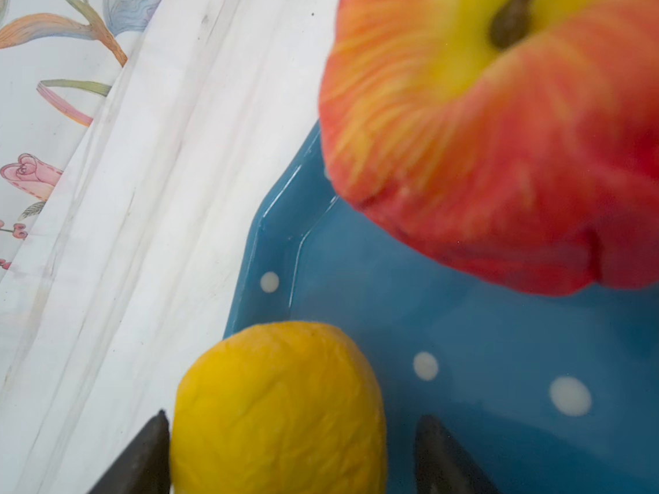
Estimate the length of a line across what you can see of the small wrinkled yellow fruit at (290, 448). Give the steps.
Actual span ≈ 4.5 cm
Edge pixels: (170, 448), (386, 448)
Apparent span = 386 − 170 = 216 px
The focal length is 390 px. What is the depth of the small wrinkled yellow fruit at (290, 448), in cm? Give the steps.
Depth = focal length × actual span ÷ apparent span = 390 × 4.5 ÷ 216 = 8.1 cm
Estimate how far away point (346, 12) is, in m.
0.059
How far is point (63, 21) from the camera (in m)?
0.327
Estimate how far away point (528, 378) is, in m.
0.090
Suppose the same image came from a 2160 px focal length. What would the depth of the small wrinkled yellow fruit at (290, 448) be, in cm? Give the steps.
Depth = focal length × actual span ÷ apparent span = 2160 × 4.5 ÷ 216 = 45.0 cm
